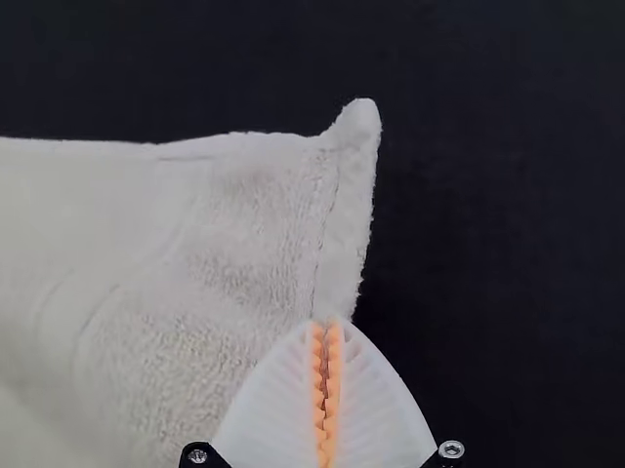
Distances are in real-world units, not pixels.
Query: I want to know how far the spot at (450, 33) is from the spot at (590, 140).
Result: 88 millimetres
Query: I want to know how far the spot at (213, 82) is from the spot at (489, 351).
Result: 178 millimetres
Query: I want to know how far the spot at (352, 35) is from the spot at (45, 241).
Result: 179 millimetres
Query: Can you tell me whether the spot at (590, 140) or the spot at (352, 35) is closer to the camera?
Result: the spot at (590, 140)
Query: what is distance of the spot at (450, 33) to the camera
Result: 237 millimetres
